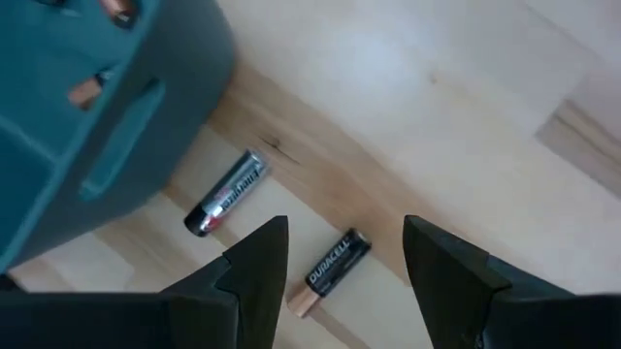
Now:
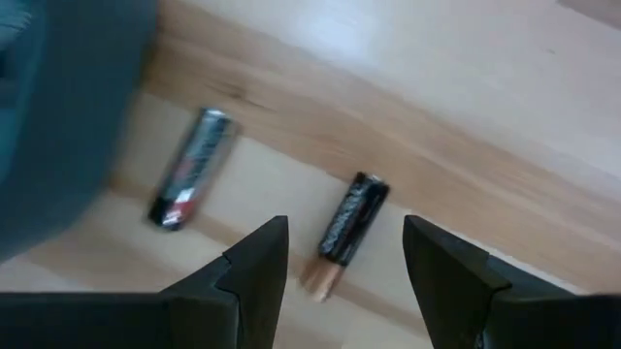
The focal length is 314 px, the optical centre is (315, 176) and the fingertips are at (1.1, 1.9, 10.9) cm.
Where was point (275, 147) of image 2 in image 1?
[292, 192]
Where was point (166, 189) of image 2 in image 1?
[205, 204]
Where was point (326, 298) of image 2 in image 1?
[303, 316]
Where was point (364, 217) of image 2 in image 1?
[346, 265]
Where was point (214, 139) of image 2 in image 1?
[252, 175]
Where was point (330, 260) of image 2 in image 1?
[312, 289]
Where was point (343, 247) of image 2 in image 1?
[323, 283]
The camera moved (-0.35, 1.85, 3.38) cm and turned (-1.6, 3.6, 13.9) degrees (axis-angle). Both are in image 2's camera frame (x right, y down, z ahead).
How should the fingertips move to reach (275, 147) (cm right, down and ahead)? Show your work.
Same point in image 1: (292, 192)
Lens distortion: small
With the camera's turn undone = (292, 192) rotated by (1.6, -3.6, -13.9) degrees = (276, 191)
Parallax in y = 191 − 147 = 44 px
Pixels from centre = 191 − 176 = 15 px
Depth = (focal length × move down − pixels from centre × move ahead) ÷ parallax = (314 × 1.85 − 15 × 3.38) ÷ 44 = (580.9 − 50.7) ÷ 44 = 530.2 ÷ 44 = 12.1 cm
Right of the camera = (x − centre x) × depth ÷ focal length = (275 − 315) × 12.1 ÷ 314 = -1.5 cm
Down from the camera = (y − centre y) × depth ÷ focal length = (147 − 176) × 12.1 ÷ 314 = -1.1 cm
From the fingertips = (right, down, depth) − fingertips = (-1.5, -1.1, 12.1) − (1.1, 1.9, 10.9) = (-2.6, -3.0, 1.2) cm
Would the fingertips close on that exact spot? no
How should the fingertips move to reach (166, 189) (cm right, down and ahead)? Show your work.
Same point in image 1: (205, 204)
Lens distortion: small
With the camera's turn undone = (205, 204) rotated by (1.6, -3.6, -13.9) degrees = (192, 224)
Parallax in y = 224 − 189 = 35 px
Pixels from centre = 224 − 176 = 48 px
Depth = (focal length × move down − pixels from centre × move ahead) ÷ parallax = (314 × 1.85 − 48 × 3.38) ÷ 35 = (580.9 − 162.24) ÷ 35 = 418.66 ÷ 35 = 12.0 cm
Right of the camera = (x − centre x) × depth ÷ focal length = (166 − 315) × 12.0 ÷ 314 = -5.7 cm
Down from the camera = (y − centre y) × depth ÷ focal length = (189 − 176) × 12.0 ÷ 314 = 0.5 cm
From the fingertips = (right, down, depth) − fingertips = (-5.7, 0.5, 12.0) − (1.1, 1.9, 10.9) = (-6.8, -1.4, 1.1) cm
Would the fingertips close on that exact spot? no
